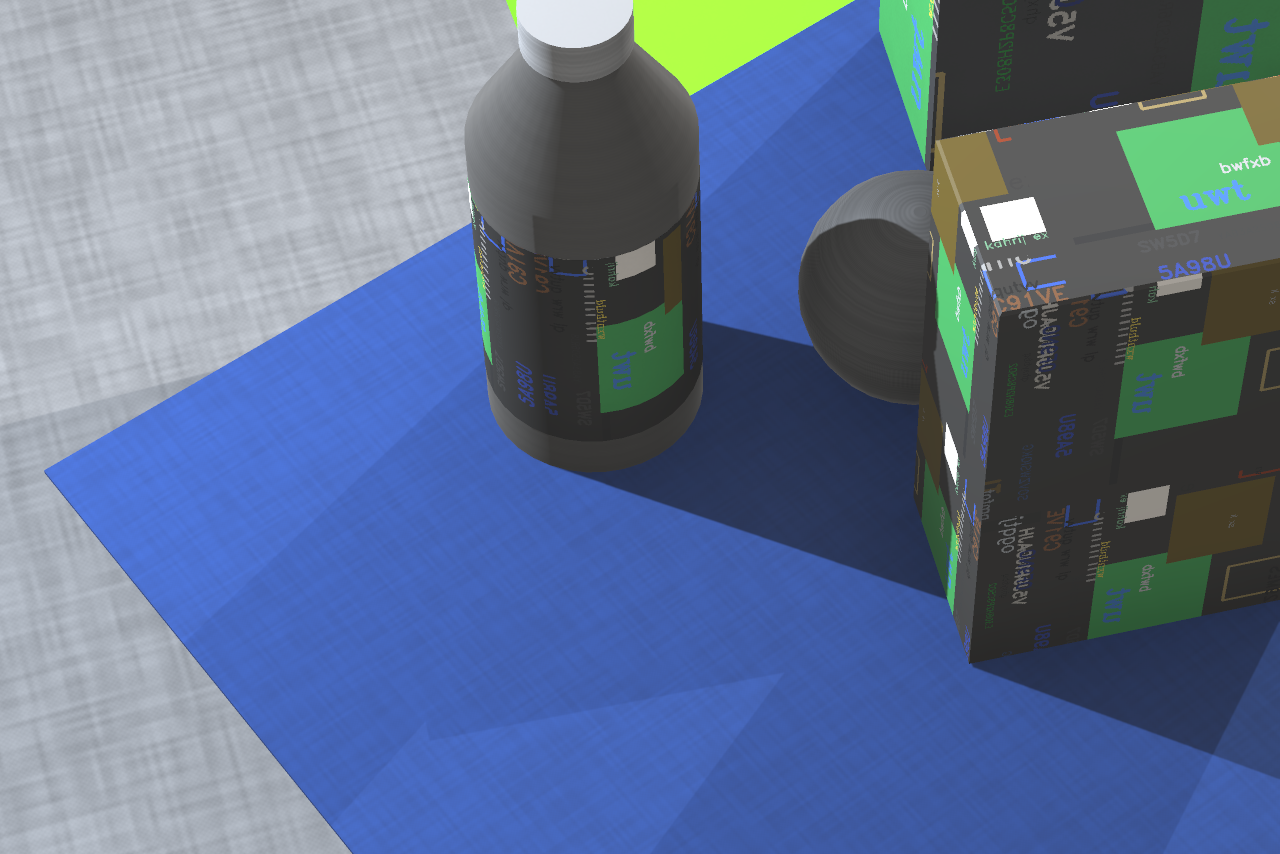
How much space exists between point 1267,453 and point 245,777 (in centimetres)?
88.7

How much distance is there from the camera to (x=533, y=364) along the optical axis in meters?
1.029

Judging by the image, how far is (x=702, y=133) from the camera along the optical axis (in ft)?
3.732

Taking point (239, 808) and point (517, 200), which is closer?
point (517, 200)

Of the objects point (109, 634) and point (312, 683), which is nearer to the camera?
point (312, 683)

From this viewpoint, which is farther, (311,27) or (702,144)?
(311,27)

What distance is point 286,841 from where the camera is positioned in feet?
5.733

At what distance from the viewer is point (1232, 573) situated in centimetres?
101.4

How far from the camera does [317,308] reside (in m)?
1.936

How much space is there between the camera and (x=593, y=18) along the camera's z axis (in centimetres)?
94.8

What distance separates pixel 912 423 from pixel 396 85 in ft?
3.269

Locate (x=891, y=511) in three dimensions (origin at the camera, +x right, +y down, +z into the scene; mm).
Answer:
(71, 24, 1052)

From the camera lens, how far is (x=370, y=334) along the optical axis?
3.590ft

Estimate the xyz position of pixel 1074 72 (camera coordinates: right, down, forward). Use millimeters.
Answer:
(128, -105, 1099)

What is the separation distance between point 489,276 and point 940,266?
0.434 feet

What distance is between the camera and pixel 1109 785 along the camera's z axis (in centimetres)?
99.8

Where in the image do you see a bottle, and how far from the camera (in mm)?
[587, 240], 979 mm

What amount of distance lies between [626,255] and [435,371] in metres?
0.117
